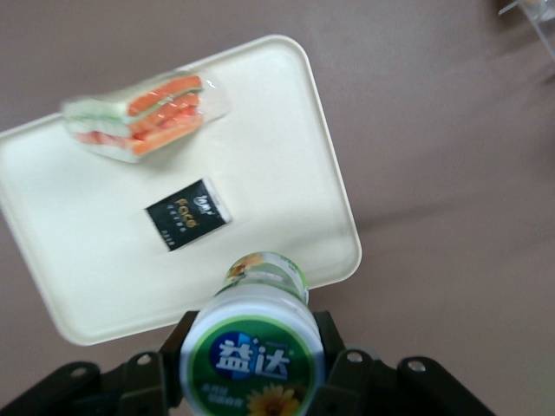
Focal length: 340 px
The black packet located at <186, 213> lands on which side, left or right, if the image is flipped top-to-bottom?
left
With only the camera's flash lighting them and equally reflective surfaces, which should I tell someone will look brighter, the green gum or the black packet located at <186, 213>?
the green gum
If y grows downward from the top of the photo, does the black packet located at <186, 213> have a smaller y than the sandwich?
no
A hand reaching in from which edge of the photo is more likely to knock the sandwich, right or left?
left
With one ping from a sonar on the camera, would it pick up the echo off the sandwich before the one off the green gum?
no
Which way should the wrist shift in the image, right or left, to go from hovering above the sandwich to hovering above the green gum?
right
